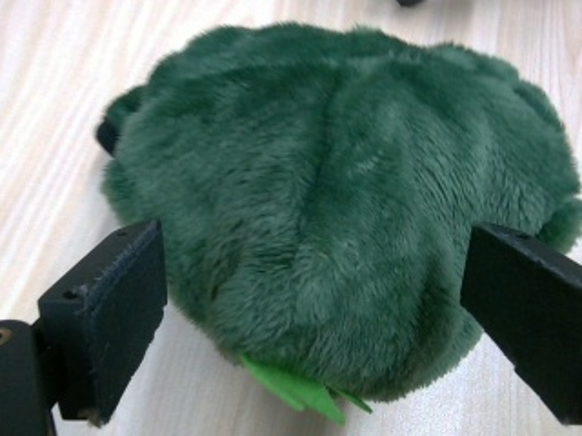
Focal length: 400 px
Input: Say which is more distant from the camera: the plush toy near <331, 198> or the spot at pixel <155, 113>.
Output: the spot at pixel <155, 113>
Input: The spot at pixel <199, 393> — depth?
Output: 15.1 centimeters
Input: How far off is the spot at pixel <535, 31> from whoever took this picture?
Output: 21.2 centimeters
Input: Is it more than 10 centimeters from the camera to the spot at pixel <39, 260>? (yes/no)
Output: yes
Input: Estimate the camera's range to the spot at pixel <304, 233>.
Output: 10.5 centimeters
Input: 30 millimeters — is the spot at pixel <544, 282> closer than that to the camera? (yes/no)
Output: no
